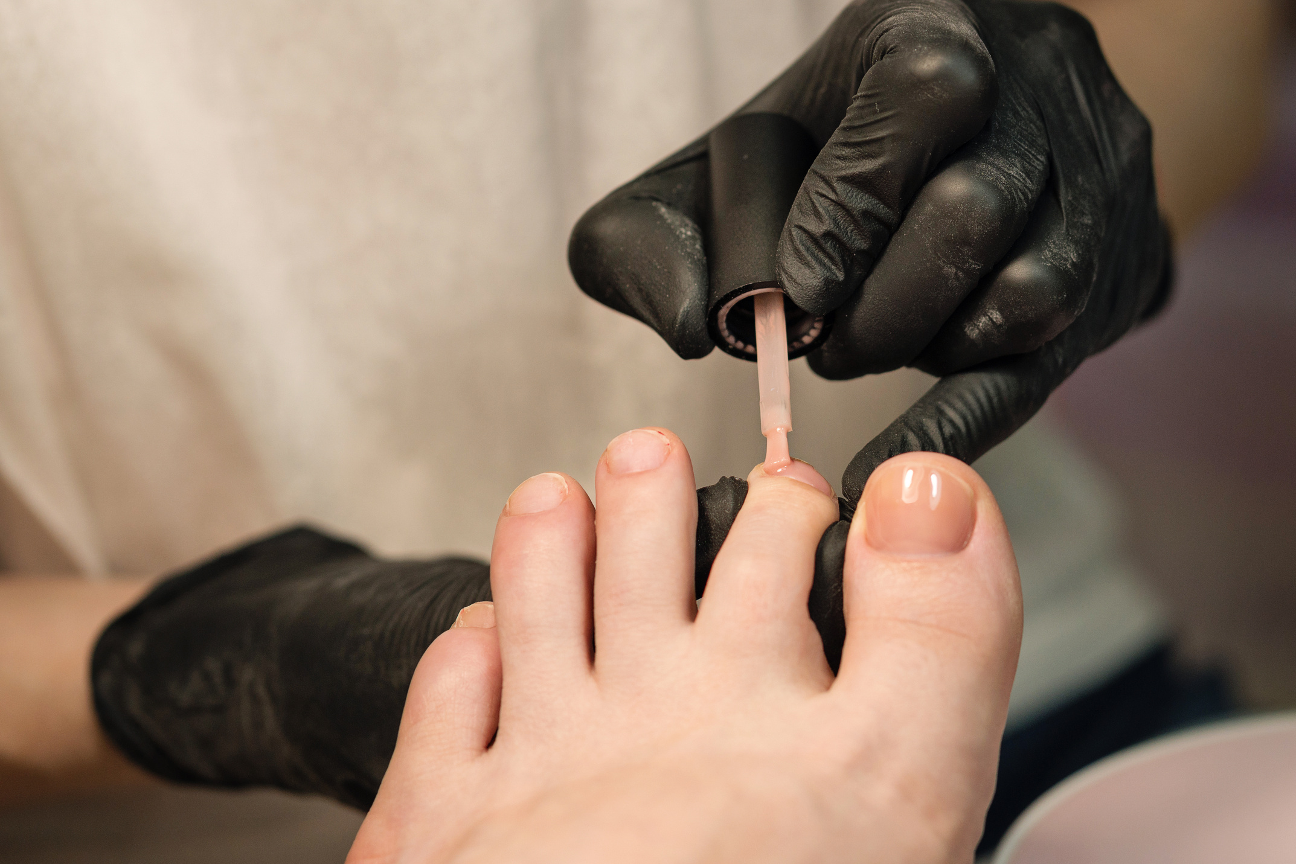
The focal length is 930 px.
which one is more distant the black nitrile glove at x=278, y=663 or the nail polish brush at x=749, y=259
the black nitrile glove
